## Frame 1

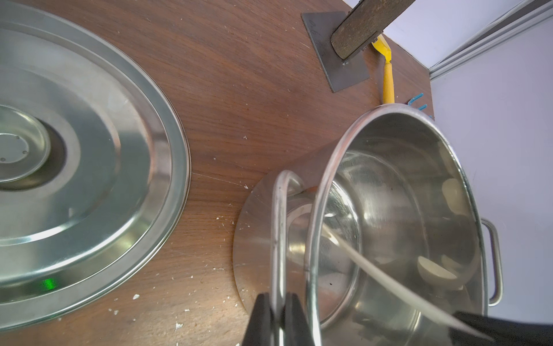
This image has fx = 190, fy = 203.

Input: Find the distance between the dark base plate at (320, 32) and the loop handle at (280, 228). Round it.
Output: 45cm
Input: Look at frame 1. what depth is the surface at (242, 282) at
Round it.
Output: 25cm
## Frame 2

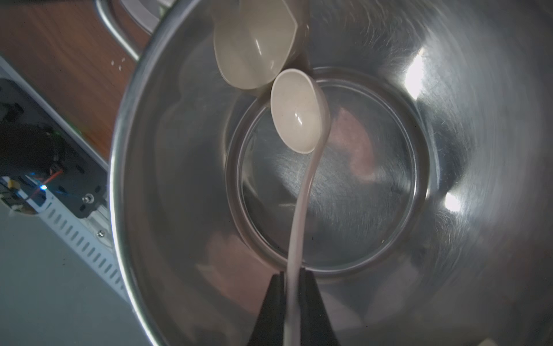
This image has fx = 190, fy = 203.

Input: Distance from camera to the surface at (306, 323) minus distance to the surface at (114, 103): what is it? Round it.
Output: -22cm
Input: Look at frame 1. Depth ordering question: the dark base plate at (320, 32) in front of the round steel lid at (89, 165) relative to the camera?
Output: no
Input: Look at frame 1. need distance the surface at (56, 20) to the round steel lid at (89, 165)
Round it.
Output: 14cm
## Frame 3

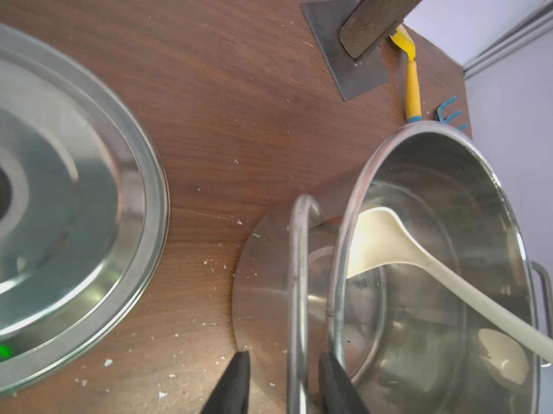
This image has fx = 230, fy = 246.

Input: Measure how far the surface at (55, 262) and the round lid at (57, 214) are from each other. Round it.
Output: 4cm
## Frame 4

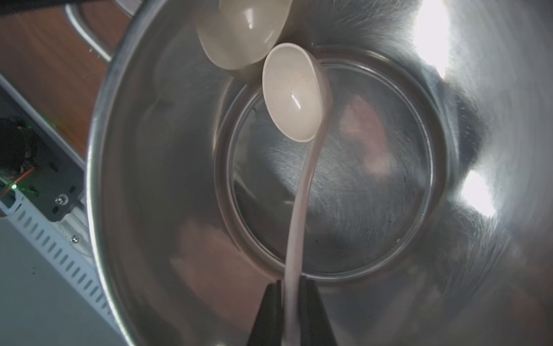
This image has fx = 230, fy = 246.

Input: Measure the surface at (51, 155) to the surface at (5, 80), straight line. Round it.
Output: 12cm
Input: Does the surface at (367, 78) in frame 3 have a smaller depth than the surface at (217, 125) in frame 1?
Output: no
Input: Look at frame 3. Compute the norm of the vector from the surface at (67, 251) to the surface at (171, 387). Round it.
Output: 14cm
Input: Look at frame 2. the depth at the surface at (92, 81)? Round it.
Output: 28cm
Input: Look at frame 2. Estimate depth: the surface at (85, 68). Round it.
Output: 28cm
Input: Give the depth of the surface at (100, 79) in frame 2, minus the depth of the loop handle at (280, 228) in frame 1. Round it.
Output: 19cm
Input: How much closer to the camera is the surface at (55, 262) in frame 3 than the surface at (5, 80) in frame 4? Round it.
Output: 12cm
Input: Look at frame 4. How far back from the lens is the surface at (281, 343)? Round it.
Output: 8cm
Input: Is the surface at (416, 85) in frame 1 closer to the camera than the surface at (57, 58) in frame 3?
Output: no
